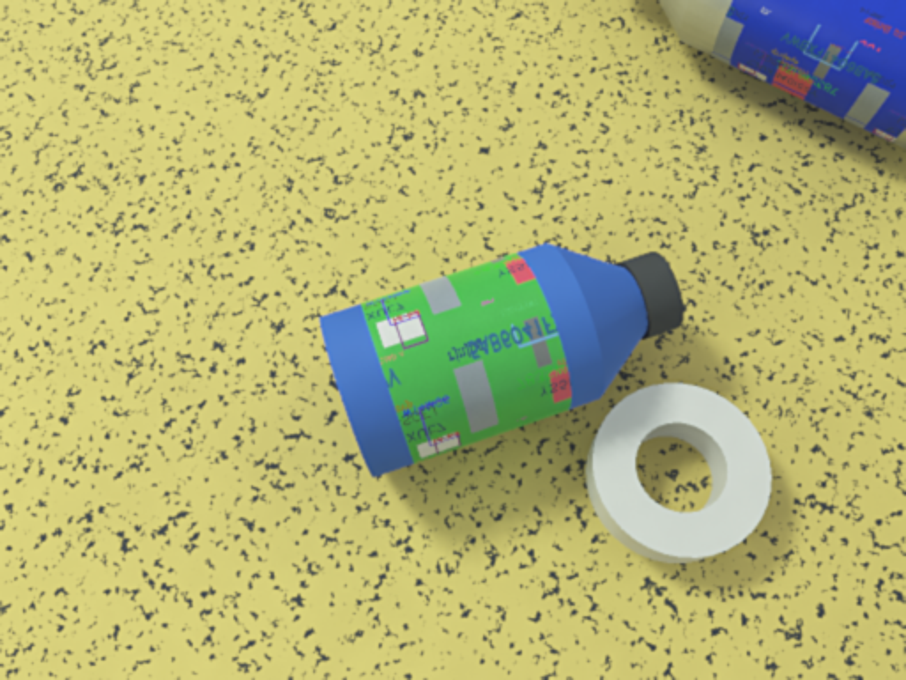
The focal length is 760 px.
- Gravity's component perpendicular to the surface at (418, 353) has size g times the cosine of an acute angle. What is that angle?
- Approximately 8°
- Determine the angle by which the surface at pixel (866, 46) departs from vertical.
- Approximately 33°
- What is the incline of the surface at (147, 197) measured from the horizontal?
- Approximately 0°
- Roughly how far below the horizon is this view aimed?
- Approximately 68°
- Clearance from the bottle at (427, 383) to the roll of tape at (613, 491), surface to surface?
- Approximately 0.6 cm
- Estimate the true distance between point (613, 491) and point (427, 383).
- Approximately 7.8 cm
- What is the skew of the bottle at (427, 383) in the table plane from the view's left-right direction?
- Approximately 19°
